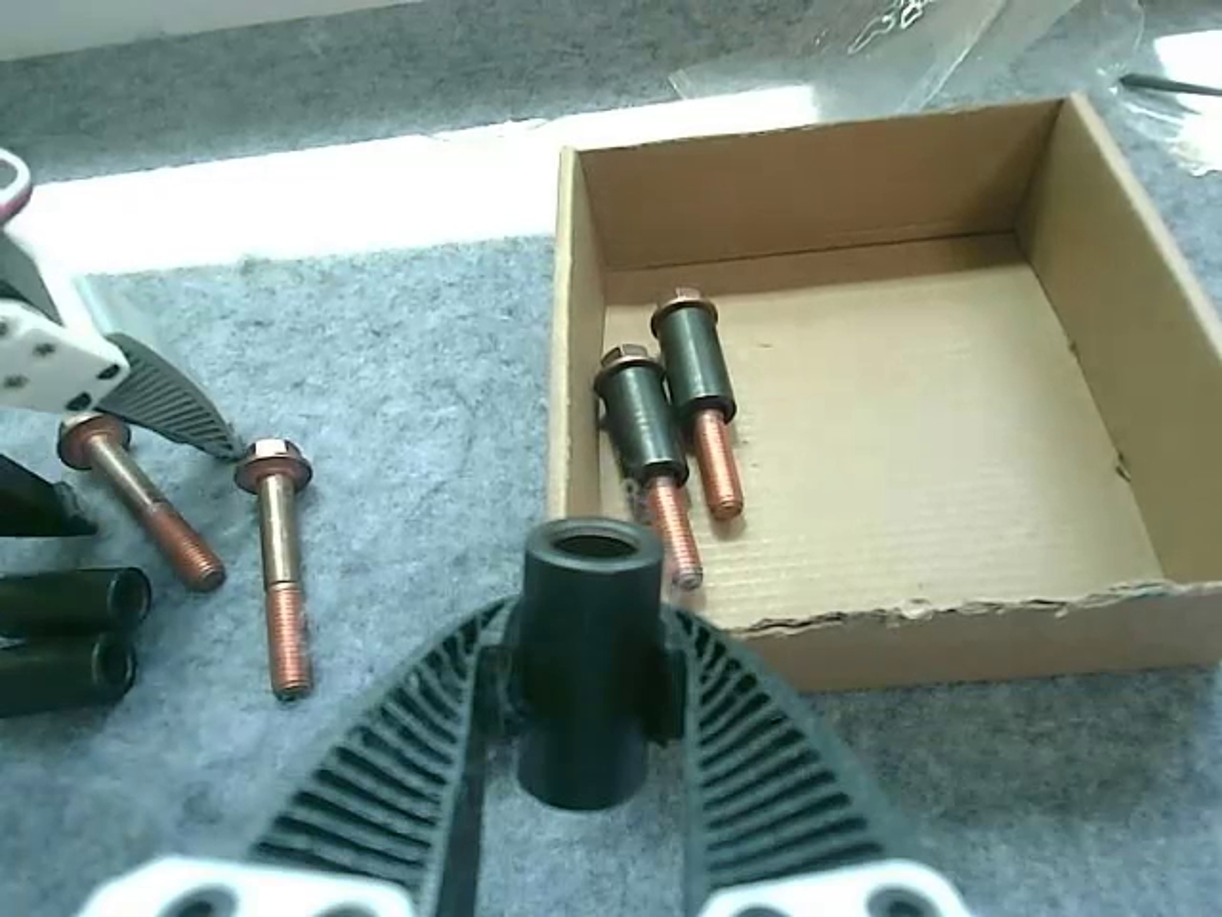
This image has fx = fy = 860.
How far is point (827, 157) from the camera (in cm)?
26.2
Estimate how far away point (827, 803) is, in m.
0.09
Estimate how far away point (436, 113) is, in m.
0.36
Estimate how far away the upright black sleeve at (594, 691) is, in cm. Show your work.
Actual size ≈ 4.1 cm
Opposite edges: (590, 811), (600, 519)
Apparent size = √((600 − 590)² + (811 − 519)²) = 292 px
Distance from the camera = focal length × actual size / apparent size = 860 × 4.1 / 292 = 12.1 cm
